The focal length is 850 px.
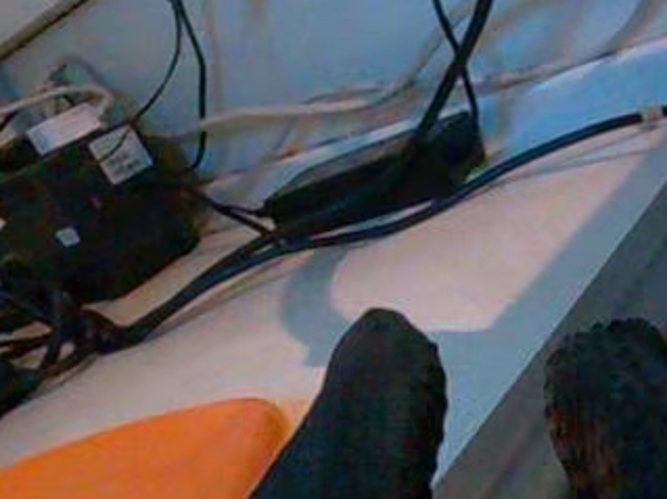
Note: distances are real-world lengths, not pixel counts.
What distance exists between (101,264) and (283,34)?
0.21 meters

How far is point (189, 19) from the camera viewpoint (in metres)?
0.60

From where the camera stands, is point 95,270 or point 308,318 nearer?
point 308,318

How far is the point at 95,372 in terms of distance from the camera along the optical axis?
0.48 metres

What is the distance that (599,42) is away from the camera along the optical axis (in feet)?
1.40

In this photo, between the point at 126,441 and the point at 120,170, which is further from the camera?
the point at 120,170

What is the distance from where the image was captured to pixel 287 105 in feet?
1.90

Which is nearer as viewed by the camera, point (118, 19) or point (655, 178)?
point (655, 178)

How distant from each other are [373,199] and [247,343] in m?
0.12

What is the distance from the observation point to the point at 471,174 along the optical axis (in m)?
0.46

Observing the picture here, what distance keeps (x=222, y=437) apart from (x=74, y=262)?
37.3cm

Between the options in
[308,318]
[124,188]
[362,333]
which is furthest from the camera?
[124,188]

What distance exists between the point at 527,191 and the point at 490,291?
0.316 ft

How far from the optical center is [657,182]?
33.8 centimetres

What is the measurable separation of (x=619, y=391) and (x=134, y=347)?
17.16 inches

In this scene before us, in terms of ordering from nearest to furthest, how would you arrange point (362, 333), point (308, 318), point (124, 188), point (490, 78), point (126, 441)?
point (362, 333), point (126, 441), point (308, 318), point (490, 78), point (124, 188)

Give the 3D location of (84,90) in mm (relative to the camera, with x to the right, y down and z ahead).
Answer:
(-195, -125, 698)

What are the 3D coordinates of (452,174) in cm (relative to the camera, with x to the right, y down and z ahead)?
(6.6, -4.1, 45.8)

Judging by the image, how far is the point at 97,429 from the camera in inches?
15.81

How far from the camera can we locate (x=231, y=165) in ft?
2.14

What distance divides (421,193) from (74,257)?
280 mm

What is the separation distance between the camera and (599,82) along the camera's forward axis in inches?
16.69

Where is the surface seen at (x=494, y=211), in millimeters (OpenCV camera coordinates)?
(79, -18, 400)
